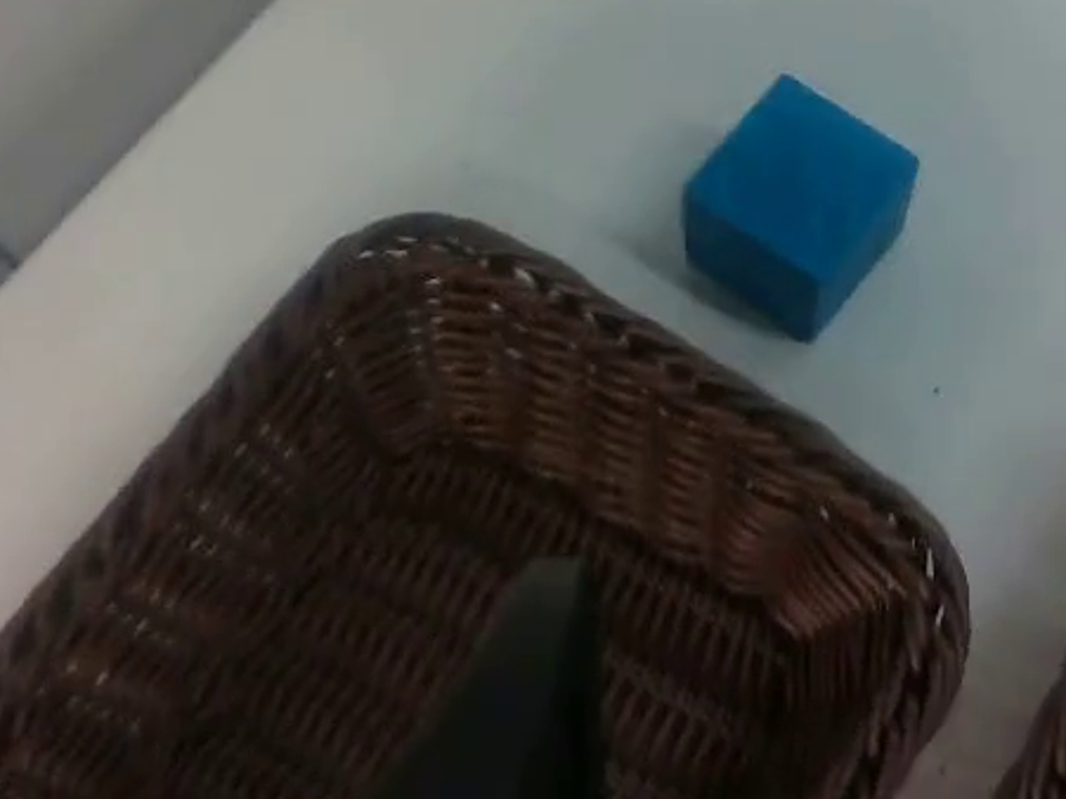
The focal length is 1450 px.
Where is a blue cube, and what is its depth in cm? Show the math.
Pixel: (795, 206)
Edge pixels: (733, 291), (856, 121)
Apparent span = √((856 - 733)² + (291 - 121)²) = 210 px
Physical span ≈ 6.4 cm
Depth = focal length · physical span / apparent span = 1450 · 6.4 / 210 = 44.2 cm
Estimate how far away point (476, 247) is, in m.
0.39
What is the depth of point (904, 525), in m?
0.34
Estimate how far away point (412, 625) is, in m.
0.40
